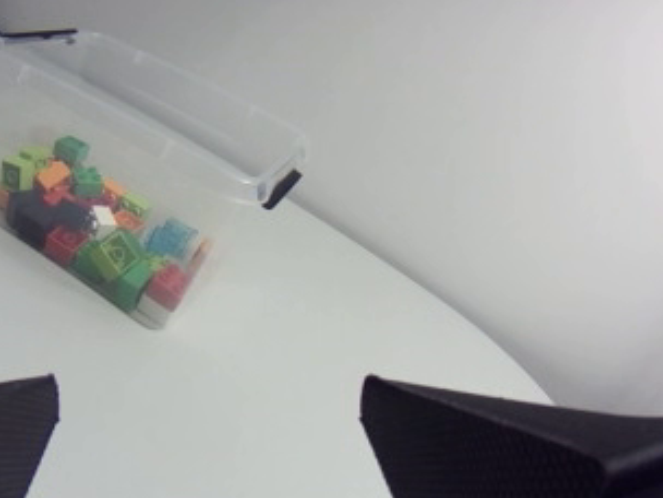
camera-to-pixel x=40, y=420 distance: 0.08 m
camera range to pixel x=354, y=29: 0.69 m
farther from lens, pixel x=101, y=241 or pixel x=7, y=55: pixel x=101, y=241
